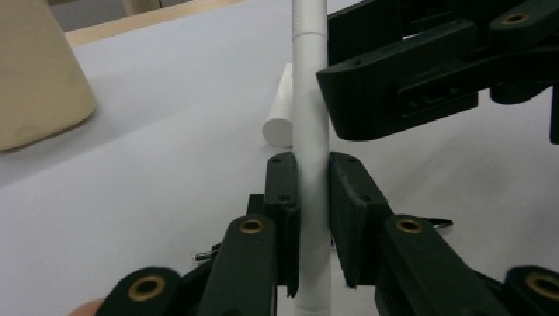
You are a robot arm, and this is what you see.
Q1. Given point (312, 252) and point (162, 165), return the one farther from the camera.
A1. It's point (162, 165).

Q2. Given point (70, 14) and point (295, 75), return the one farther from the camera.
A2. It's point (70, 14).

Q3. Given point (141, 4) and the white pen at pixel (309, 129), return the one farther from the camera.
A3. It's point (141, 4).

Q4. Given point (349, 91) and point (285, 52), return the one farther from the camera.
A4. It's point (285, 52).

